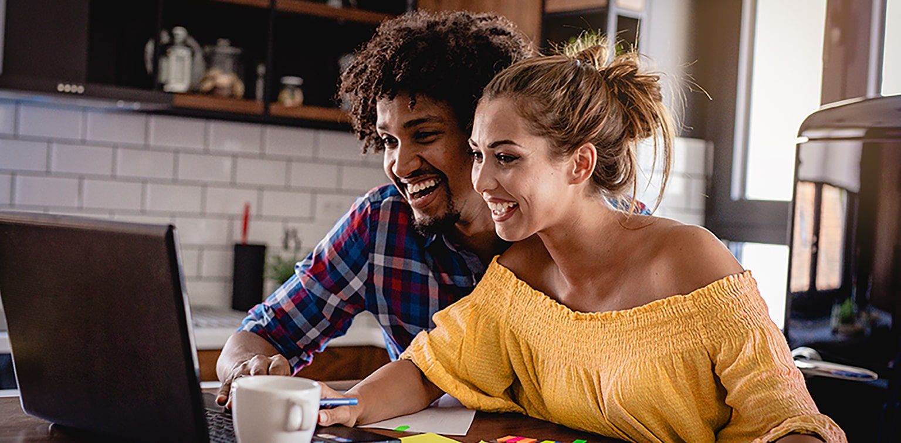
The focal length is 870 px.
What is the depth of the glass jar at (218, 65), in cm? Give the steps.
Edges: (222, 38), (222, 97)
Physical size ~ 19.9 cm
Size in the image = 97 - 38 = 59 px
Depth = focal length * physical size / size in the image = 870 * 19.9 / 59 = 293.4 cm
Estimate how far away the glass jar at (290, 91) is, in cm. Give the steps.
Edges: (290, 75), (290, 107)
Physical size ~ 11.1 cm
Size in the image = 107 - 75 = 32 px
Depth = focal length * physical size / size in the image = 870 * 11.1 / 32 = 301.8 cm
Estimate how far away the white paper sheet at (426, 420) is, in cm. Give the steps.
Edges: (360, 426), (466, 433)
Physical size ~ 15.1 cm
Size in the image = sqrt((466 - 360)**2 + (433 - 426)**2) = 106 px
Depth = focal length * physical size / size in the image = 870 * 15.1 / 106 = 123.9 cm
